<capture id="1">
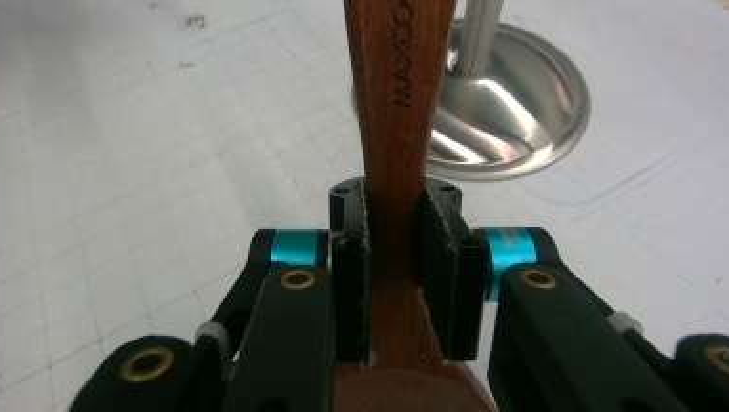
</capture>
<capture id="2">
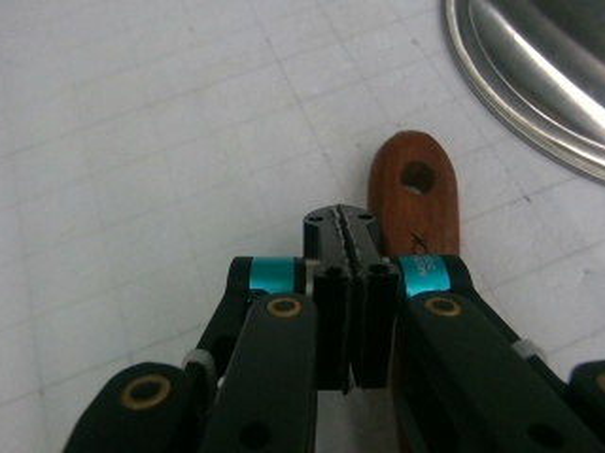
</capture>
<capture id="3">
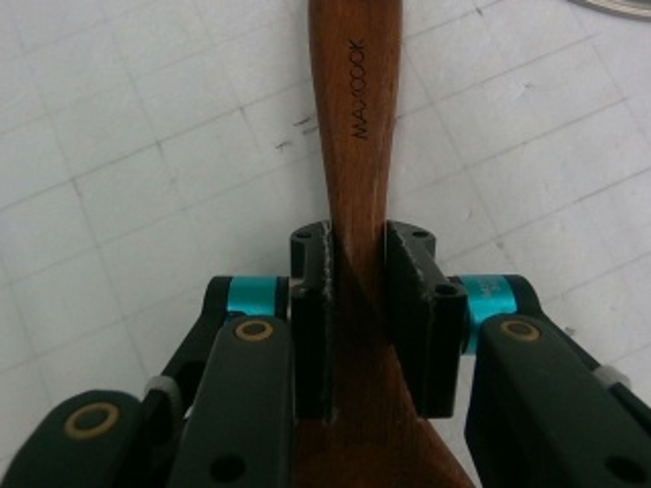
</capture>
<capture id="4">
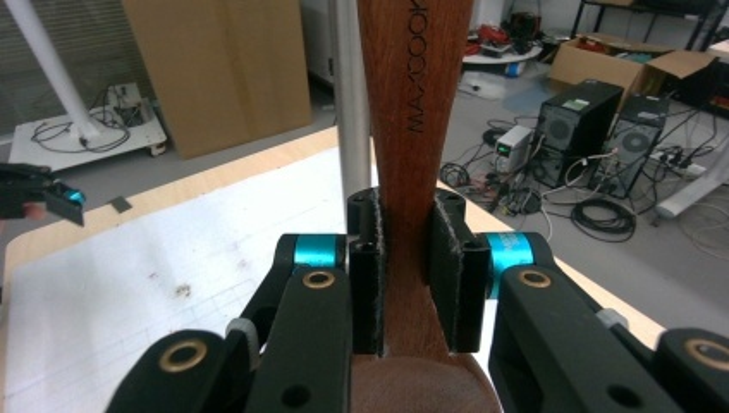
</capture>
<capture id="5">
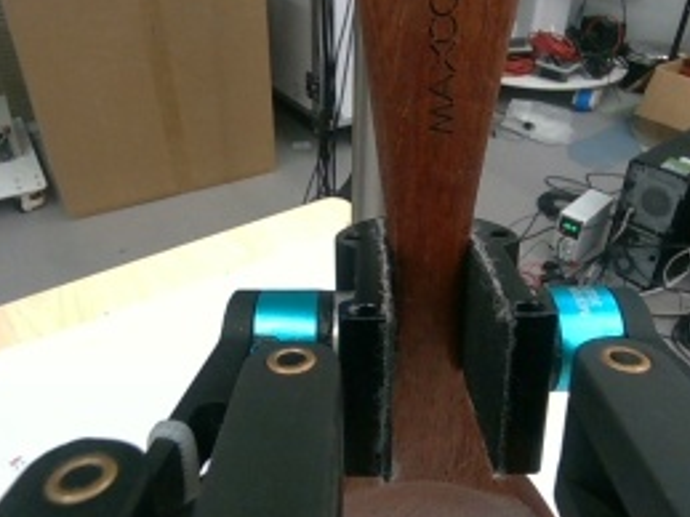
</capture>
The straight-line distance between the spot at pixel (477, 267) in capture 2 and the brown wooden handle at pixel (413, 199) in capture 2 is 2.7 centimetres.
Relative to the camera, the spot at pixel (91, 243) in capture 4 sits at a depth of 50.2 centimetres.
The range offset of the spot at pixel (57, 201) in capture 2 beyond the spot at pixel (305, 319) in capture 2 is 6.6 centimetres.
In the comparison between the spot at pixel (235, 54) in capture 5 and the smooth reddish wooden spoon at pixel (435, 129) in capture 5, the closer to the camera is the smooth reddish wooden spoon at pixel (435, 129) in capture 5.
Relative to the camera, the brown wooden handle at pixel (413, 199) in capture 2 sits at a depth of 10.5 centimetres.
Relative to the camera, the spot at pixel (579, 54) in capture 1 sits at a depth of 28.5 centimetres.
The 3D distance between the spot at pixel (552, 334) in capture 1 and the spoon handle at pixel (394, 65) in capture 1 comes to 5.2 centimetres.
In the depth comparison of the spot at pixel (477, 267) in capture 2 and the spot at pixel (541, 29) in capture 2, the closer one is the spot at pixel (477, 267) in capture 2.
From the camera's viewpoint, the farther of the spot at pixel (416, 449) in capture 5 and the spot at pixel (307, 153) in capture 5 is the spot at pixel (307, 153) in capture 5.
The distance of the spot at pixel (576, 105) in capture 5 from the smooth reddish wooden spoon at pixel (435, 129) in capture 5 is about 298.5 centimetres.
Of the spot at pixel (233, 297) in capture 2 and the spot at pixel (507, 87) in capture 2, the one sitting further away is the spot at pixel (507, 87) in capture 2.
